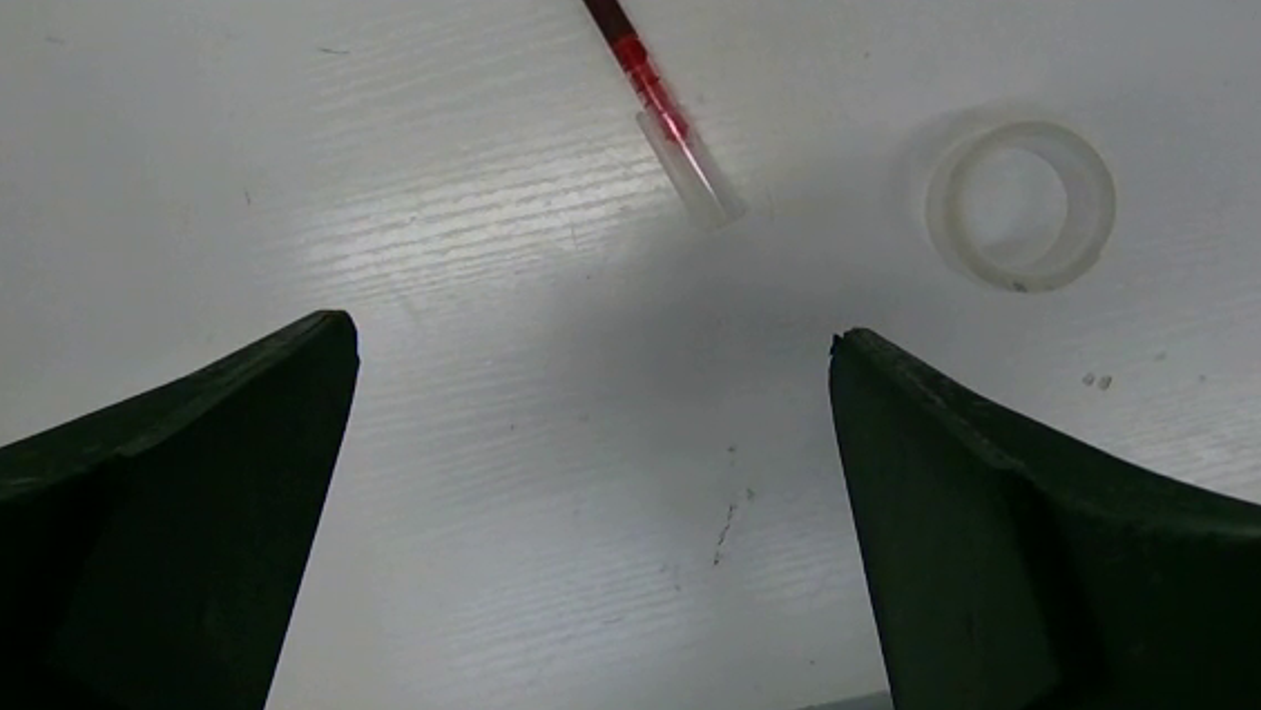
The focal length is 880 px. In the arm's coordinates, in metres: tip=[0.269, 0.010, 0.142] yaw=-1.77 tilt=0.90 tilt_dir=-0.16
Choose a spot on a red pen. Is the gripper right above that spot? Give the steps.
Red pen: at (670, 132)
Where the gripper would land: (626, 301)
Error right in the picture ≈ 0.015 m
Error up in the picture ≈ 0.054 m
Picture right, in the arm's axes = (cos(yaw), sin(yaw)) = (cos(-1.77), sin(-1.77)) = (-0.198, -0.980)
Picture up, in the arm's axes = (-sin(yaw), cos(yaw)) = (0.980, -0.198)
Move = error right × picture right + error up × picture up = 0.015 × (-0.198, -0.980) + 0.054 × (0.980, -0.198) = (0.050, -0.025) m
New position = tip + move = (0.269, 0.010) + (0.050, -0.025) = (0.319, -0.015) m
Distance to move = √(0.050² + (-0.025)²) = 0.056 m
Lined up (within 0.02 m)? 0.056 ≥ 0.02, so no
